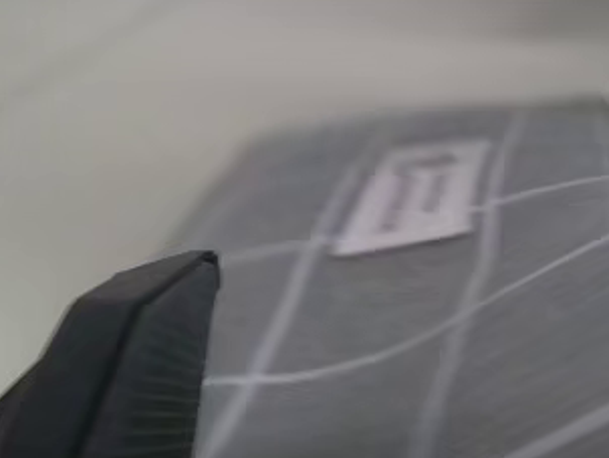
### Is point <99, 295> less than 38 millimeters away from where the picture was taken? (yes/no)
no

### Is point <376, 150> less than 98 millimeters away from where the picture was taken? (yes/no)
no

### Is point <327, 313> less than 100 millimeters away from where the picture was taken? (yes/no)
no

### Is point <138, 43> less than 770 millimeters away from where the picture was taken? (yes/no)
yes

### Is point <372, 140> less than 600 millimeters away from where the picture was taken? (yes/no)
yes

### Is point <59, 350> less than 200 millimeters away from where the picture was taken? (yes/no)
yes

### What is the true 3D distance from point <59, 350> to point <372, 140>?
about 188 millimeters

### How far is point <146, 275> from me, looking through this camera?
about 91 millimeters

